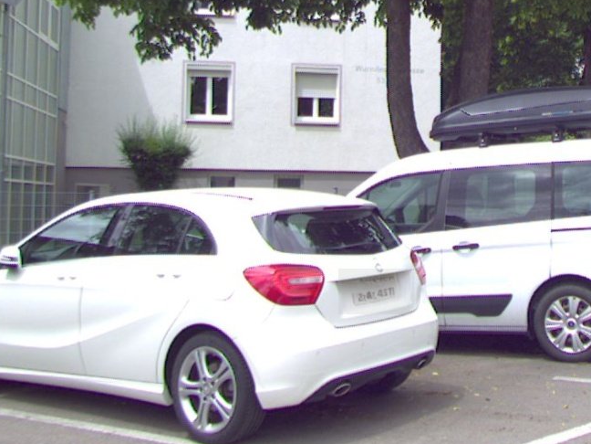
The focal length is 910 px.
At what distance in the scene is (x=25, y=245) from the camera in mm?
6709

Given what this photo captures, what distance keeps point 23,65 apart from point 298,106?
6.88 meters

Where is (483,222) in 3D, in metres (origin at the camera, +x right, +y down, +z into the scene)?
(1.62, 0.01, 7.61)

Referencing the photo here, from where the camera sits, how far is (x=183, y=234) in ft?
19.0

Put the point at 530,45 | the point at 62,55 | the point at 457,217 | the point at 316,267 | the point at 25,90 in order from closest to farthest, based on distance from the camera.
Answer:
1. the point at 316,267
2. the point at 457,217
3. the point at 25,90
4. the point at 62,55
5. the point at 530,45

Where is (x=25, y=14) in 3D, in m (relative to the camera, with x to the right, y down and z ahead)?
(-5.55, -4.18, 19.31)

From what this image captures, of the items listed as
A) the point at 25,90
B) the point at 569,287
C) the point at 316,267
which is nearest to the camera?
the point at 316,267

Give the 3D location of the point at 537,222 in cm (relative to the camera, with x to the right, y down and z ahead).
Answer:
(203, 1, 740)

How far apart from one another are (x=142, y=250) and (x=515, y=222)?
3.26m

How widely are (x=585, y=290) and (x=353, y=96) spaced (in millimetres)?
16631

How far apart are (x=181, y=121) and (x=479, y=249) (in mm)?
16404

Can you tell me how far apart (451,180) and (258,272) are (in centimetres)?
309

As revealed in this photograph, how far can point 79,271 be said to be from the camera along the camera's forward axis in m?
6.12

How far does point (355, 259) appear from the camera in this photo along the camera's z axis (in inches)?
214

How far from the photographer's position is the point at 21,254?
662 centimetres

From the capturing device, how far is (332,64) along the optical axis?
2333 cm

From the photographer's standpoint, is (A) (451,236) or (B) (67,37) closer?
(A) (451,236)

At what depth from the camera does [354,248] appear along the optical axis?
5.47 meters

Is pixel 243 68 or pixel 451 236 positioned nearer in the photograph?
pixel 451 236

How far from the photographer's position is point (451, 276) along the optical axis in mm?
7745

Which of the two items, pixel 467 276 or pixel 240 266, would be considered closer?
pixel 240 266

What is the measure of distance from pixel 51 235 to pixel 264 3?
9.07 metres

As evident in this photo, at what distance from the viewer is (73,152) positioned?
23185 millimetres
